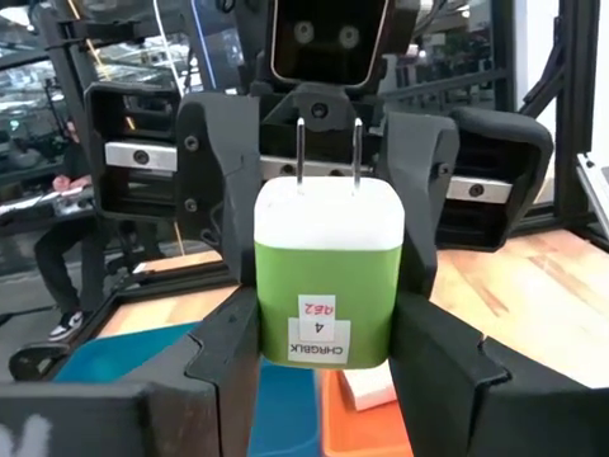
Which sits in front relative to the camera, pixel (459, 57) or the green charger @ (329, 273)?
the green charger @ (329, 273)
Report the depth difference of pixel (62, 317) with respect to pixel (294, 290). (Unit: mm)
~2156 mm
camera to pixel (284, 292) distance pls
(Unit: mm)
~90 mm
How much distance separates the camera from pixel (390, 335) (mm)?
~97 mm
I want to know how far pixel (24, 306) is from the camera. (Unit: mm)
~2647 mm
